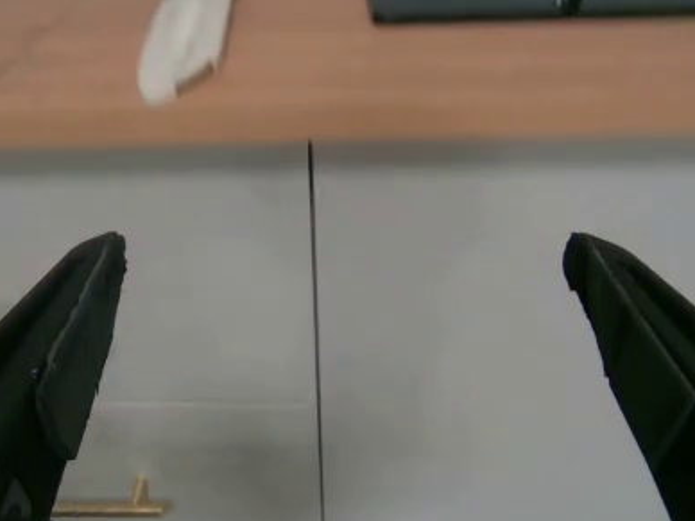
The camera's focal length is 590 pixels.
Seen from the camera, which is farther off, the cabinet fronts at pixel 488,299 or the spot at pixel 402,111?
the cabinet fronts at pixel 488,299

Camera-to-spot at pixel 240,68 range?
0.295 m

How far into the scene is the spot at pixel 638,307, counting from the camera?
0.105 m

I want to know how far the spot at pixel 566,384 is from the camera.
0.499 m

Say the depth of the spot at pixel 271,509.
0.644 m

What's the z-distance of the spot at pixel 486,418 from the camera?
0.534 m

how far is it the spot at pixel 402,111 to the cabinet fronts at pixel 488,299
0.179 m

